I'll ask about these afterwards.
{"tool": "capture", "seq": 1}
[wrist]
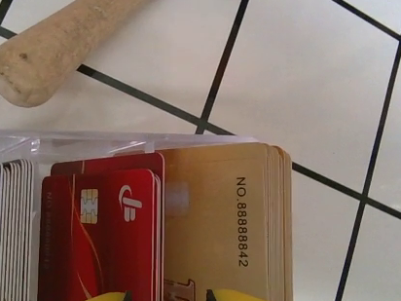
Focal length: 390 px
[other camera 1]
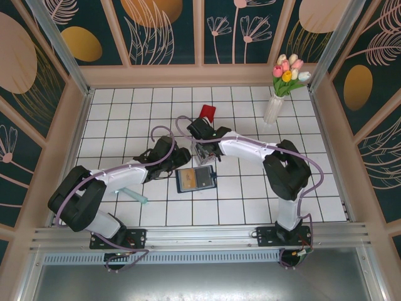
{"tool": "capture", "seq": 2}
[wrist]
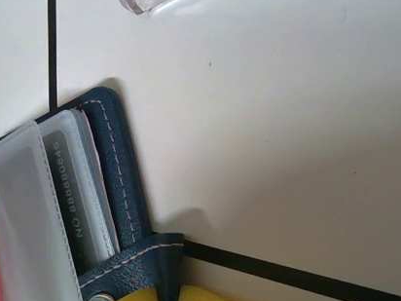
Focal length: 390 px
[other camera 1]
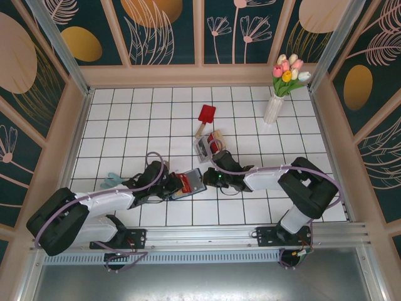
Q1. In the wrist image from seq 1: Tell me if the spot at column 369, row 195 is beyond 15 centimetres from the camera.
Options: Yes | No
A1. Yes

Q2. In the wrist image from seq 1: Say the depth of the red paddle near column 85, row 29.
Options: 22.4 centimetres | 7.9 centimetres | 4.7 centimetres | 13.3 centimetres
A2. 13.3 centimetres

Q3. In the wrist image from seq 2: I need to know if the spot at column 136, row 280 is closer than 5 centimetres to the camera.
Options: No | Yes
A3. No

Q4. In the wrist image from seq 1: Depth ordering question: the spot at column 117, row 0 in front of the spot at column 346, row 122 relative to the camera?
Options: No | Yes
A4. Yes

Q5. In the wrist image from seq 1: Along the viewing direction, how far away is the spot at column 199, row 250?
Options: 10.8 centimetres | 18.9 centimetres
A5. 10.8 centimetres

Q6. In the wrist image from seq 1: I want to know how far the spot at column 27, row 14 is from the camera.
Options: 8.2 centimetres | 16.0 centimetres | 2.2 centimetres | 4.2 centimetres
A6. 16.0 centimetres

